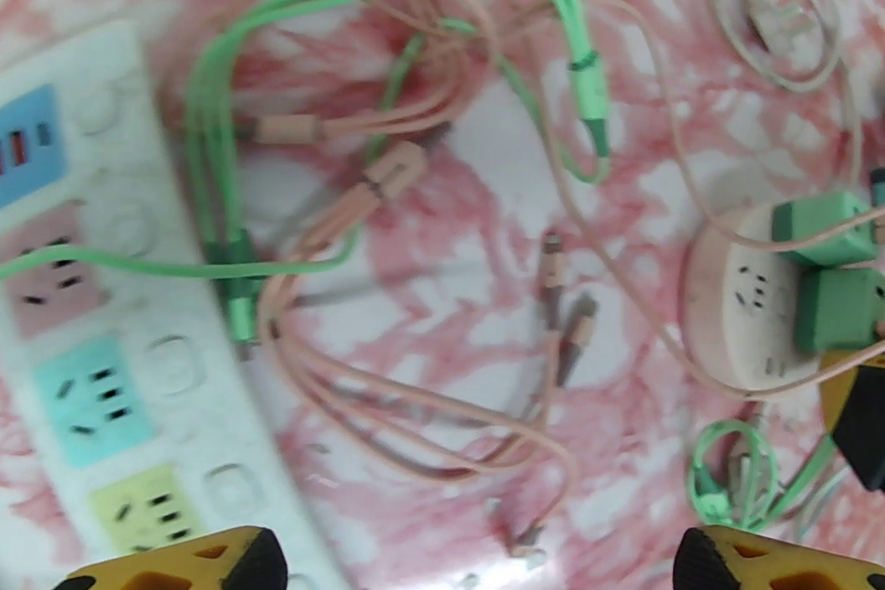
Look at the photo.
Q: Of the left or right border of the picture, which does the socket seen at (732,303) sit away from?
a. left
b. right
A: a.
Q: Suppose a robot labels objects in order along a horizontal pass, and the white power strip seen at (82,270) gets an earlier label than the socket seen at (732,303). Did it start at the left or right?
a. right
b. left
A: b.
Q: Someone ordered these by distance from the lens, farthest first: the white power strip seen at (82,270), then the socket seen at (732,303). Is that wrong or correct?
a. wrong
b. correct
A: a.
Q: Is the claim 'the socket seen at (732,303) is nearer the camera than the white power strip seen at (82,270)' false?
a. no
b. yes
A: b.
